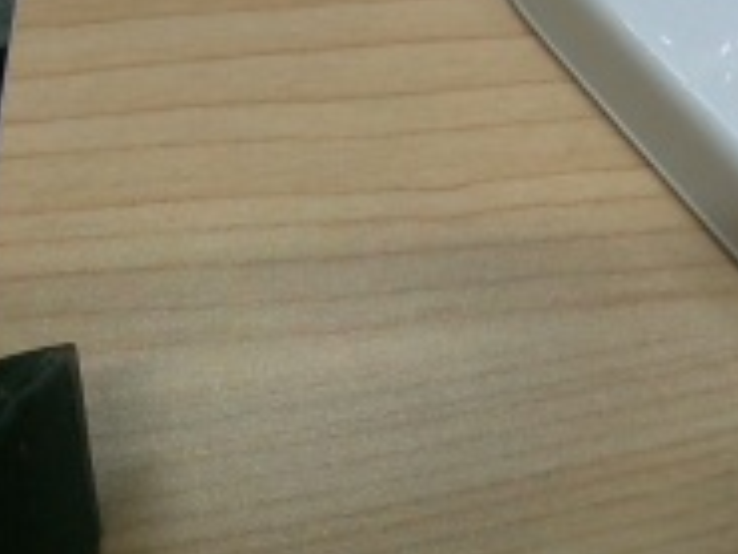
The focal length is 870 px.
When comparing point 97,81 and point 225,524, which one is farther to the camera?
point 97,81

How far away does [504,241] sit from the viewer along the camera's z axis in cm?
11.5

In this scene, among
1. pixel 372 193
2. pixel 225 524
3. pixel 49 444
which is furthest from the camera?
pixel 372 193

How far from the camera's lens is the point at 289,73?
0.132m

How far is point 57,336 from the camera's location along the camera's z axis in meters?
0.113

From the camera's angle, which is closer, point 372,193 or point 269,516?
point 269,516

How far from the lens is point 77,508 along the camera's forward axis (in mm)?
81

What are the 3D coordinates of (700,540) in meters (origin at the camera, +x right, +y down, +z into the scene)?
(0.038, 0.030, 0.094)

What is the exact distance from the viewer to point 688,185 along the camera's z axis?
114 mm

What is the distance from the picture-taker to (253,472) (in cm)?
10.2

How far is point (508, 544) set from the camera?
9.5cm

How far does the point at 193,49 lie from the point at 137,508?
7.0 centimetres

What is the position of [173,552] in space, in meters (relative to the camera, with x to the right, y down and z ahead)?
(-0.022, 0.031, 0.098)

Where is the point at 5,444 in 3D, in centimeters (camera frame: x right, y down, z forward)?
(-2.9, 1.4, 7.2)

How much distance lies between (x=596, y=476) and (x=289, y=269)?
4.7cm

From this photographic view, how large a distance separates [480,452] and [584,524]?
0.015 metres

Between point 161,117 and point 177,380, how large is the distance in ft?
0.136

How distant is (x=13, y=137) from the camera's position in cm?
12.8

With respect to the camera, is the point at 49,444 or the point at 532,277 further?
the point at 532,277

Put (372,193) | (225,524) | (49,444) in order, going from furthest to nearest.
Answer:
(372,193)
(225,524)
(49,444)

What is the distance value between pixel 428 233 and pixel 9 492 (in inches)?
2.48

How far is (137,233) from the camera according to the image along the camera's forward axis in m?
0.120

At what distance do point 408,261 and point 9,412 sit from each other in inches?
2.20
